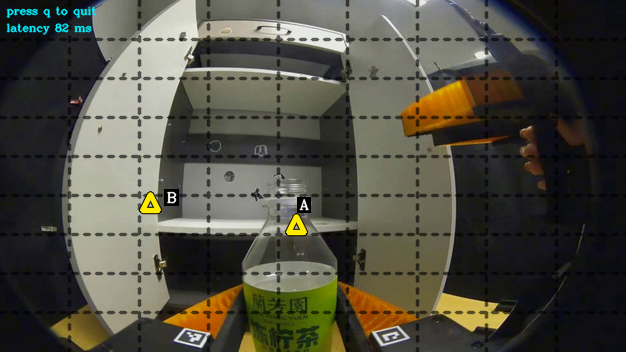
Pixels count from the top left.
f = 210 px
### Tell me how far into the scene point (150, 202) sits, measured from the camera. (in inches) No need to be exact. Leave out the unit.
12

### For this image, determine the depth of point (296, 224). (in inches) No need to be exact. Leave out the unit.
5

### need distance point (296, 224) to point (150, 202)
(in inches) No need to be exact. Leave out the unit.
14

